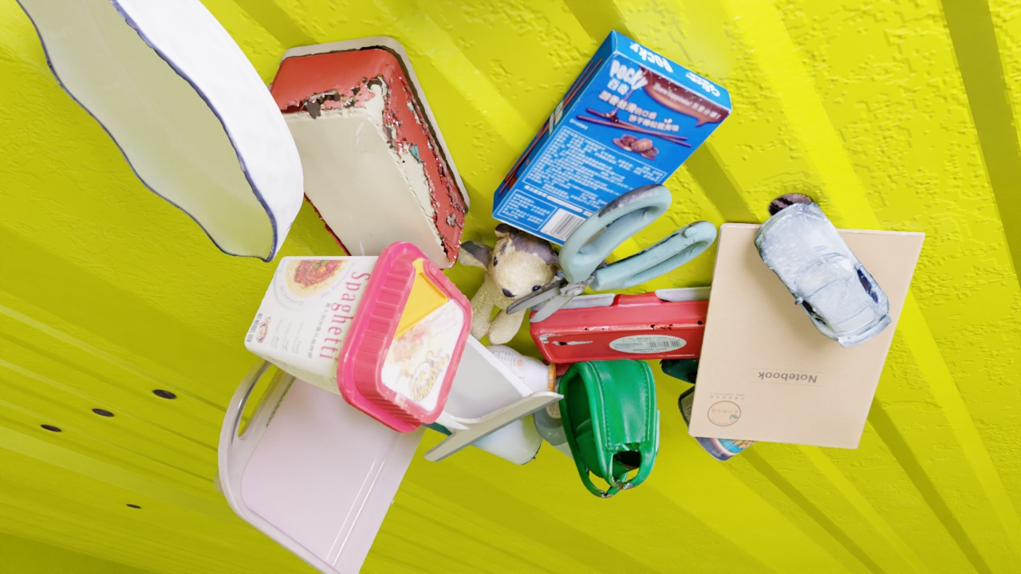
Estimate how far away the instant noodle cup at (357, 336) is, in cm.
52.6
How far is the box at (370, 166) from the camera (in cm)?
49.3
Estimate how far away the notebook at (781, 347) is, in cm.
59.4
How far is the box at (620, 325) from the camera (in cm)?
66.4
